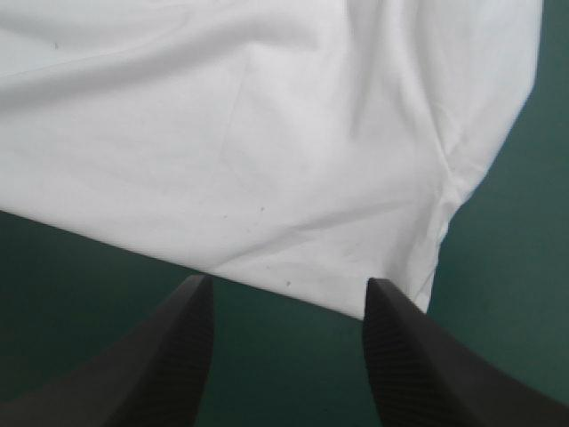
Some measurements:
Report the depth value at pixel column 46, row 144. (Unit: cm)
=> 33 centimeters.
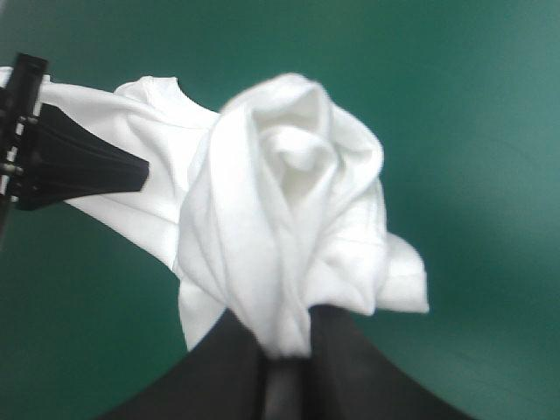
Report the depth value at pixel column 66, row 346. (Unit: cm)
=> 39 centimeters.
